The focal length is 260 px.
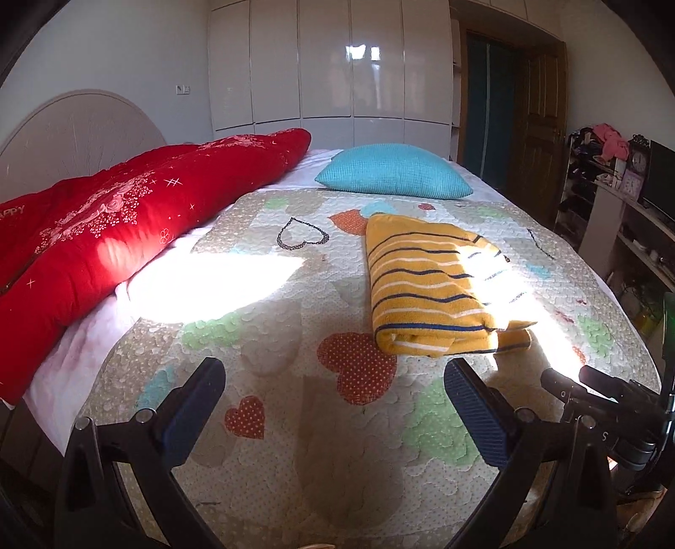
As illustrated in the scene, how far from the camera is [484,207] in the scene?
0.600 meters

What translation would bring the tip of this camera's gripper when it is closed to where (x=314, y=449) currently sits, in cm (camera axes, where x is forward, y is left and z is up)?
(5.3, 1.6, -10.4)

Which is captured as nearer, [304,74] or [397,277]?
[397,277]

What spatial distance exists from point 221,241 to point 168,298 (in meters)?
0.175

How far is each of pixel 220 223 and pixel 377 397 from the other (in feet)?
1.685

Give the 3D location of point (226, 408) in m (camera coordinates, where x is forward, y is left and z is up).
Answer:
(0.212, 0.103, -0.120)

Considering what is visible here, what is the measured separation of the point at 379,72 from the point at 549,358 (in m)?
2.195

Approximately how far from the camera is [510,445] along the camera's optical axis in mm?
54

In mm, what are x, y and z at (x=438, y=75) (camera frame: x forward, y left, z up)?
(1493, -850, 1689)

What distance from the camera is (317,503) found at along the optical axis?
0.144 metres

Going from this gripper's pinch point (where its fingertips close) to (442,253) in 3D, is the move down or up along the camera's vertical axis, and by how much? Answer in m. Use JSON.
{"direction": "up", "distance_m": 0.073}

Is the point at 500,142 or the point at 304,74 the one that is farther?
the point at 500,142

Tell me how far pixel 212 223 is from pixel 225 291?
30.6 cm

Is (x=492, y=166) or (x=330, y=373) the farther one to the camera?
(x=492, y=166)

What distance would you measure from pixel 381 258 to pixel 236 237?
0.308 m

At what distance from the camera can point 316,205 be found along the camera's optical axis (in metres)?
0.607

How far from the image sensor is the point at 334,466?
0.561 ft

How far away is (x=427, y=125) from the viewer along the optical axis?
1.779 metres

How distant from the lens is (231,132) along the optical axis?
1.944m

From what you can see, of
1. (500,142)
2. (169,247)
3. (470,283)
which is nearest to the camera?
(470,283)

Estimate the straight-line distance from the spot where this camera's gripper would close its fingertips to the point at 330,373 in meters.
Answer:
0.133

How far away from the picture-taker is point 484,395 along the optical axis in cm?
7.8

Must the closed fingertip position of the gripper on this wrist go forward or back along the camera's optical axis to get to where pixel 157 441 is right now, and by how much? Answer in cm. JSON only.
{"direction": "back", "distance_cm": 7.7}

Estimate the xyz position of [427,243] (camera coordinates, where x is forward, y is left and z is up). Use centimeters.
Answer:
(34.2, -12.9, 5.5)

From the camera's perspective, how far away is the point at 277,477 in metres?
0.160

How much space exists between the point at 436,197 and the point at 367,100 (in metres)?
1.605

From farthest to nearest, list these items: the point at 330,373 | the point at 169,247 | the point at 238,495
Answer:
the point at 169,247
the point at 330,373
the point at 238,495
